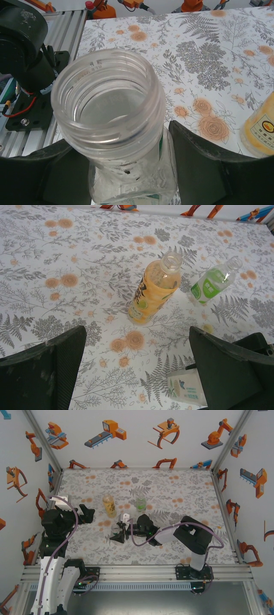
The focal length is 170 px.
Q: Which is nearer to the camera, would you say: the spot at pixel (x=94, y=394) or the spot at pixel (x=145, y=338)? Answer in a sentence.
A: Checking the spot at pixel (x=94, y=394) against the spot at pixel (x=145, y=338), the one with less depth is the spot at pixel (x=94, y=394).
Q: Is the spot at pixel (x=45, y=212) nearer the camera than the spot at pixel (x=251, y=403), or is it the reverse? Answer in a sentence.
A: Looking at the spot at pixel (x=45, y=212) and the spot at pixel (x=251, y=403), the camera sits closer to the spot at pixel (x=251, y=403).
Q: Distance from the spot at pixel (x=94, y=394) to the spot at pixel (x=45, y=212)? (in inches) Answer in a sentence.
A: In the real scene, the spot at pixel (x=45, y=212) and the spot at pixel (x=94, y=394) are separated by 20.7 in, point to point.
Q: camera to the spot at pixel (x=208, y=313) longer than camera to the spot at pixel (x=47, y=278)?
A: Yes.
Q: distance from camera to the spot at pixel (x=188, y=261)? (in inches) Answer in a sentence.
A: The spot at pixel (x=188, y=261) is at a depth of 21.7 in.
Q: Length of the straight line joining the spot at pixel (x=208, y=313) and the spot at pixel (x=47, y=278)? (in inches) Answer in a sentence.
A: The straight-line distance between the spot at pixel (x=208, y=313) and the spot at pixel (x=47, y=278) is 17.3 in.
Q: Estimate, in the real 3D scene, the distance from the spot at pixel (x=251, y=403) to the spot at pixel (x=145, y=338). (in inches) Answer in a sentence.
A: The distance of the spot at pixel (x=251, y=403) from the spot at pixel (x=145, y=338) is about 13.2 in.
